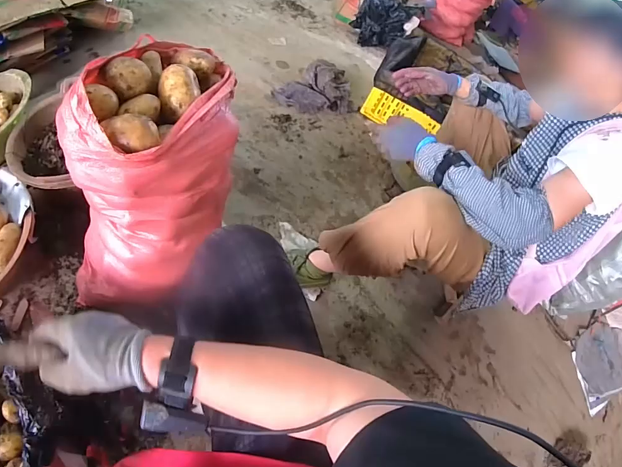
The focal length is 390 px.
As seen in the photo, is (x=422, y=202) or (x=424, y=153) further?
(x=424, y=153)

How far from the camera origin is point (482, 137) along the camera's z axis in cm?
97.5

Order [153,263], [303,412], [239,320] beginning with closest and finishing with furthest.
1. [303,412]
2. [239,320]
3. [153,263]

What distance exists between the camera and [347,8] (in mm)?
1861

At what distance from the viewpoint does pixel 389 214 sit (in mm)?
619

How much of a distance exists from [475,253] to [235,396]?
21.77 inches

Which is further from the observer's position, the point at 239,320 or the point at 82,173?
the point at 82,173

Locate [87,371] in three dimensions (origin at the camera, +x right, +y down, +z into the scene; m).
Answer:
(-0.222, 0.124, 0.316)

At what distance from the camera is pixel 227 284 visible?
1.484ft

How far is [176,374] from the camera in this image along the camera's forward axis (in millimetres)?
328

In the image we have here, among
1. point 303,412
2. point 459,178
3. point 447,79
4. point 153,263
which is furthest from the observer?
point 447,79

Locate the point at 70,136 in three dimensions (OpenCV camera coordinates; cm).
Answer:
(-32.8, -14.9, 45.1)

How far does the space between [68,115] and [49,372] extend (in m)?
0.33

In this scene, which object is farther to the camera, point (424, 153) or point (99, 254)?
point (99, 254)

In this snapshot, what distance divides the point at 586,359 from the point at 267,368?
146.3 centimetres

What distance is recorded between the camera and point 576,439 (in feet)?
3.21

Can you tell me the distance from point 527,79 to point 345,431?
78.3 cm

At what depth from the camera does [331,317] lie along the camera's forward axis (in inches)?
38.46

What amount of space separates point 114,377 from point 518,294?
88.0 cm

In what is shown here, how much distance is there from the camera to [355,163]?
52.09 inches

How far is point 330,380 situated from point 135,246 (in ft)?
1.70

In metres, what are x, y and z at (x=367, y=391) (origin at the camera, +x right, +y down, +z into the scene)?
(0.049, 0.137, 0.316)

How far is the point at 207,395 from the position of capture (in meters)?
0.34
